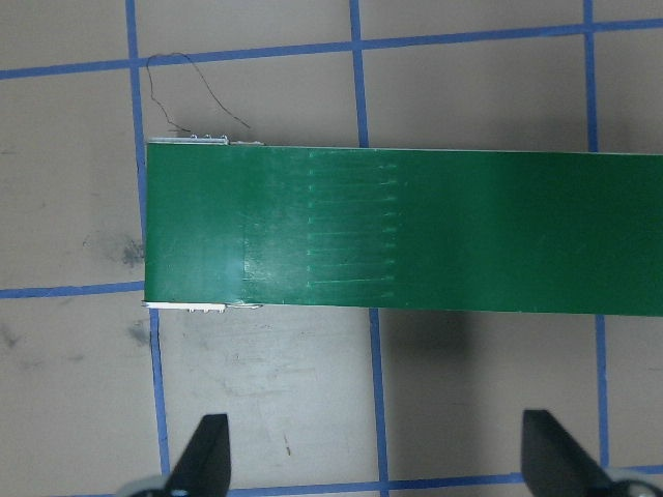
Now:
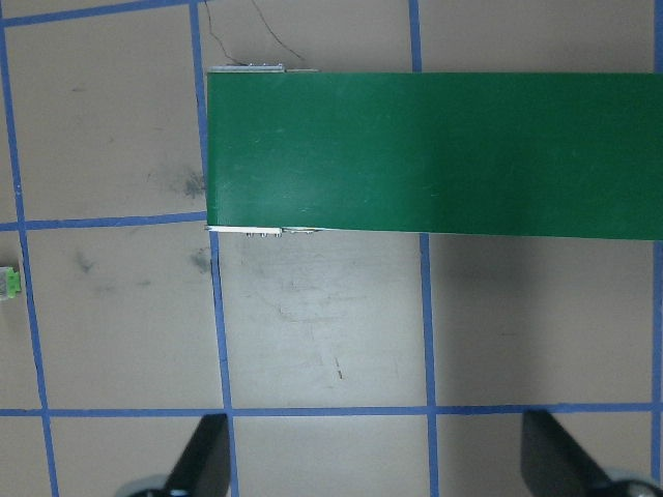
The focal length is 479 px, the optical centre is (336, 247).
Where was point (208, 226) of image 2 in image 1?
[146, 302]
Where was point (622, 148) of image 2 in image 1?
[561, 225]
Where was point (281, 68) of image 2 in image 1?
[224, 141]
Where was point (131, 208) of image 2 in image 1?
[63, 278]
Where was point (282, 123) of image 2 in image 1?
[225, 197]
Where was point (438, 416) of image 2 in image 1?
[391, 492]
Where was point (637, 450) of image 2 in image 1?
out of view
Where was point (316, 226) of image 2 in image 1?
[260, 302]
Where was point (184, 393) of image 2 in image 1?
[120, 477]
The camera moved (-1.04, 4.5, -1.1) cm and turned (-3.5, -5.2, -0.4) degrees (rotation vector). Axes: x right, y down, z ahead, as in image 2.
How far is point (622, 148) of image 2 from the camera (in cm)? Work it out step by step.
Same point in image 1: (561, 225)
Lens distortion: small
Without the rotation = (561, 225) rotated by (3.5, 5.2, 0.4) degrees = (618, 196)
Parallax in y = 196 - 148 = 48 px
Pixels from centre = 196 - 247 = -51 px
Depth = (focal length × move down - pixels from centre × move ahead) / parallax = (479 × 4.5 - (-51) × (-1.1)) / 48 = (2155.5 - 56.1) / 48 = 2099.4 / 48 = 43.7 cm
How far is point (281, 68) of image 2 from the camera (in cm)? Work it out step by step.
Same point in image 1: (224, 141)
Lens distortion: small
Without the rotation = (224, 141) rotated by (3.5, 5.2, 0.4) degrees = (269, 111)
Parallax in y = 111 - 68 = 43 px
Pixels from centre = 111 - 247 = -136 px
Depth = (focal length × move down - pixels from centre × move ahead) / parallax = (479 × 4.5 - (-136) × (-1.1)) / 43 = (2155.5 - 149.6) / 43 = 2005.9 / 43 = 46.6 cm
